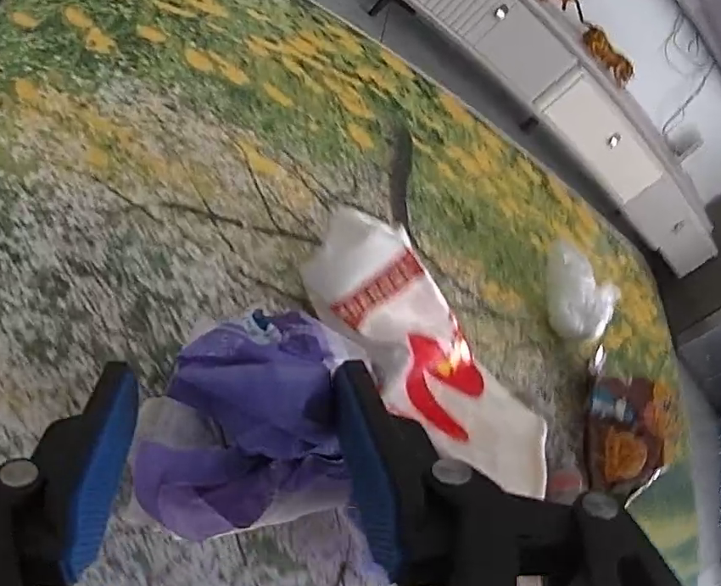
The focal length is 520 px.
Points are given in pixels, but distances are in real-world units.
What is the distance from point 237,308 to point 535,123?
6.656 ft

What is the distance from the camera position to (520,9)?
1.385 m

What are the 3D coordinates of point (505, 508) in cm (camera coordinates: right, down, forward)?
(2.4, 3.3, 7.4)

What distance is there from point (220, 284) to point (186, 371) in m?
0.063

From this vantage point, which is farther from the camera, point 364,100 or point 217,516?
point 364,100

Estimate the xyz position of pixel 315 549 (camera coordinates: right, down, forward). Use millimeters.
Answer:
(-10, 79, 146)

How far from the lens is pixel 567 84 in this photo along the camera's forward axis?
61.34 inches

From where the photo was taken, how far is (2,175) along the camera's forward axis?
12.6 centimetres

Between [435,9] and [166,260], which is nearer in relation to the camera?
[166,260]

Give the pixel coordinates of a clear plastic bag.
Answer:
[578,293]

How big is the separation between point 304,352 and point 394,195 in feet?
0.481

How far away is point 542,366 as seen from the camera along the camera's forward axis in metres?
0.274

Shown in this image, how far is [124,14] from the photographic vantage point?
18.9 cm

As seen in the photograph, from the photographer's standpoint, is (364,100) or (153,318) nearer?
(153,318)

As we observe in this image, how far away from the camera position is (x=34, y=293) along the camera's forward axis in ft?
0.398

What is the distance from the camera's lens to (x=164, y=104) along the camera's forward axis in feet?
0.594

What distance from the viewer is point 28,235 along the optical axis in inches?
4.95

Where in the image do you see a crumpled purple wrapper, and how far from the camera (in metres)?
(243, 413), 0.102 metres

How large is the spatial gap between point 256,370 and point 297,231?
9.9cm

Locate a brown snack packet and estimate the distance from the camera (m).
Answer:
(624, 420), 0.268 m
